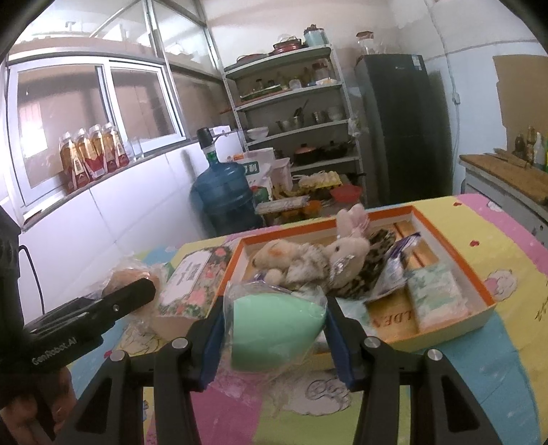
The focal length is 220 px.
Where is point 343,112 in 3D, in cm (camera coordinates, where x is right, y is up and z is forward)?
(66.6, 108.6, 189.8)

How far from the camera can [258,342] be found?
8.3cm

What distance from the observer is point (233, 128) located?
191.2 centimetres

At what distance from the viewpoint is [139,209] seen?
0.681 meters

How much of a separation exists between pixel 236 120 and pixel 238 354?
1963 millimetres

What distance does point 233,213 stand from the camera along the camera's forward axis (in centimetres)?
107.2

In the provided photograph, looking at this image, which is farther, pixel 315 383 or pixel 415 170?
pixel 415 170

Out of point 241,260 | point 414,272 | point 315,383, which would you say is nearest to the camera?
point 315,383

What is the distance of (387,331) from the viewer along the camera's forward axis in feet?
0.562

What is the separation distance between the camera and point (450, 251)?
0.659 feet

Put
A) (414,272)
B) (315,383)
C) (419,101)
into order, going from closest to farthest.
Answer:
(315,383), (414,272), (419,101)

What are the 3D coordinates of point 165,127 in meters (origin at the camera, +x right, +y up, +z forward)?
(-0.614, 0.556, 1.074)

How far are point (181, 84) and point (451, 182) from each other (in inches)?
97.24

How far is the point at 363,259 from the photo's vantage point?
0.636 feet

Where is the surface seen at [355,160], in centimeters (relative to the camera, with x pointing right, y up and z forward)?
(73.1, 57.8, 185.3)

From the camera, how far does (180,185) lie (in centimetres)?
95.2

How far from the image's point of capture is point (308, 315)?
0.296 feet

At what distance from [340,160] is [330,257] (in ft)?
5.990

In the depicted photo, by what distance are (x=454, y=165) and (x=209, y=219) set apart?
2081 millimetres

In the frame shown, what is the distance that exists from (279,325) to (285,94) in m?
1.962

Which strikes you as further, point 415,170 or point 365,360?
point 415,170

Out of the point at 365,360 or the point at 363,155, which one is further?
the point at 363,155

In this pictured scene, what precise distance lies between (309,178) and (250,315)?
1423 millimetres
